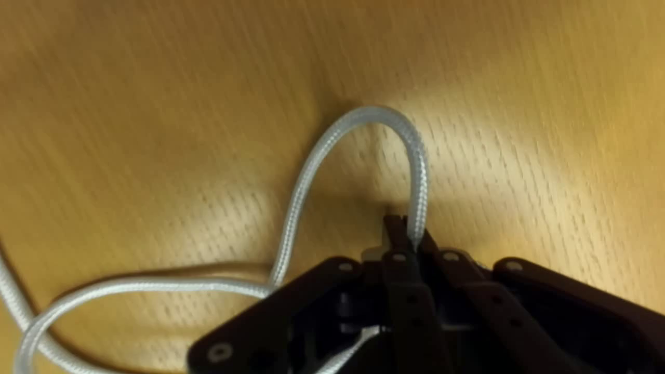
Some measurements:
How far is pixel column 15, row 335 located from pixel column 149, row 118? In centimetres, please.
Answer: approx. 12.0 centimetres
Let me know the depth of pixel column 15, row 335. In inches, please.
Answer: approx. 6.9 inches
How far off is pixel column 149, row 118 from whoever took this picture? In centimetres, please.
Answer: approx. 15.9 centimetres
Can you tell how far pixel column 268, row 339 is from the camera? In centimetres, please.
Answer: approx. 9.0 centimetres
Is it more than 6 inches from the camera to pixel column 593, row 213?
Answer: yes
